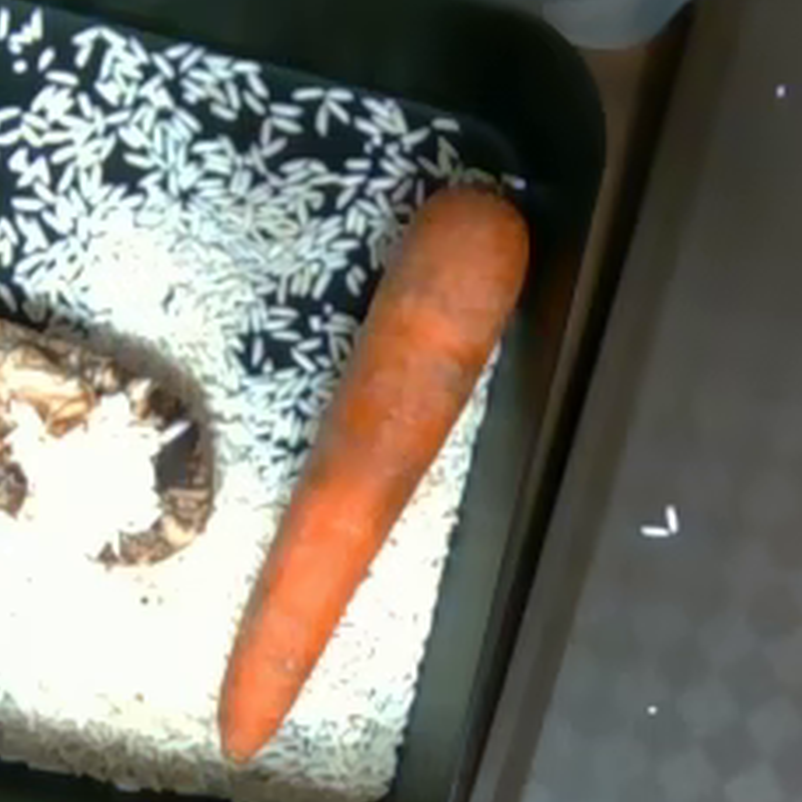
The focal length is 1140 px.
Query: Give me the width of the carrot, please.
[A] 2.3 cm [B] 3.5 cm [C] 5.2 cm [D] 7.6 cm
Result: A
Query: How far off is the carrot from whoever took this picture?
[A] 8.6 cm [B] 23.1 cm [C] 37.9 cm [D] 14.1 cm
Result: B
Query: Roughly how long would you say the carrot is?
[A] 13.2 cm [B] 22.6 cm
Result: A
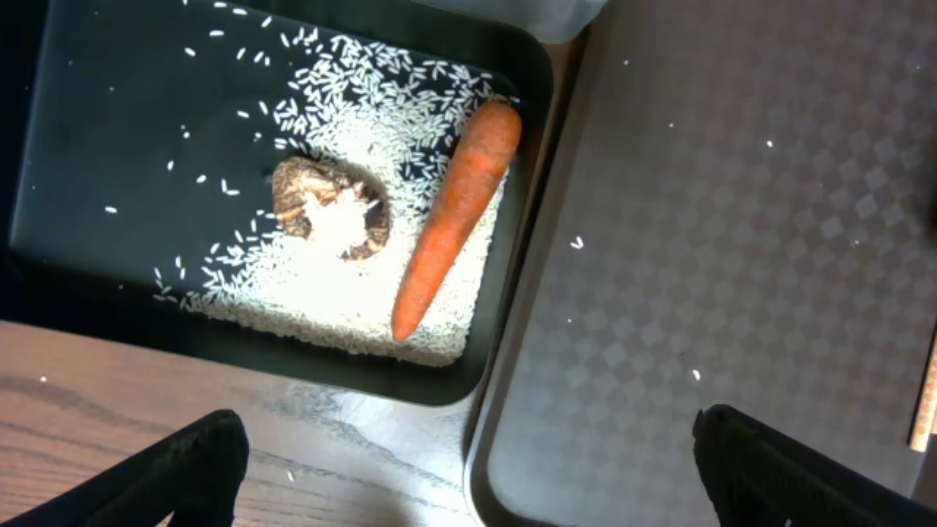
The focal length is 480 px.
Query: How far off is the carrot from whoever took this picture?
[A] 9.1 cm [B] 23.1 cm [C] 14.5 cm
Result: B
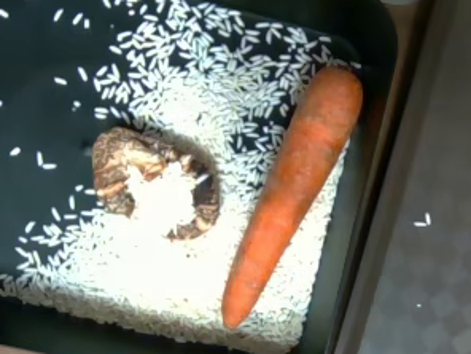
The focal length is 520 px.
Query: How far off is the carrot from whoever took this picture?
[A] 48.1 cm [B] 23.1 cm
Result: B
